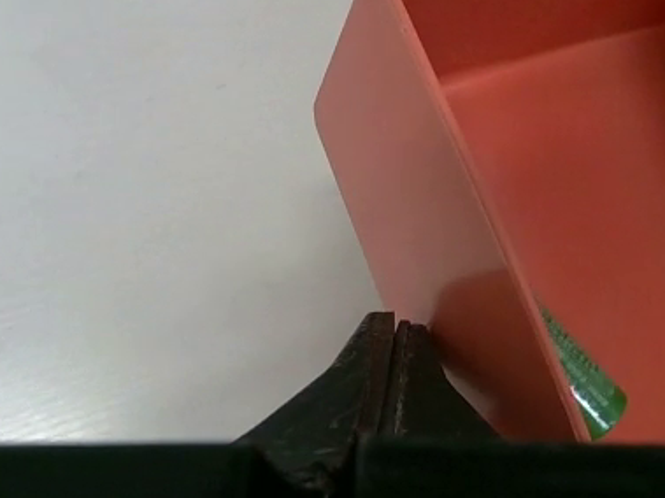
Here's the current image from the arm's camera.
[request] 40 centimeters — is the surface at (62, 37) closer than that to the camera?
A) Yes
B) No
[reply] A)
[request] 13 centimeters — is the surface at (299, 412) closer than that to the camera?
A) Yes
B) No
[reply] A)
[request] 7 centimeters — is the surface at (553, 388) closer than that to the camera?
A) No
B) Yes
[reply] A)
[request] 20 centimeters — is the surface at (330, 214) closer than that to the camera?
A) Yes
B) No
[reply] B)
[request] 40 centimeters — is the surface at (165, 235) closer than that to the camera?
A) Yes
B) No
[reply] A)
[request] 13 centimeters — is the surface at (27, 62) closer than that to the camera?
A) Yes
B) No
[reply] B)
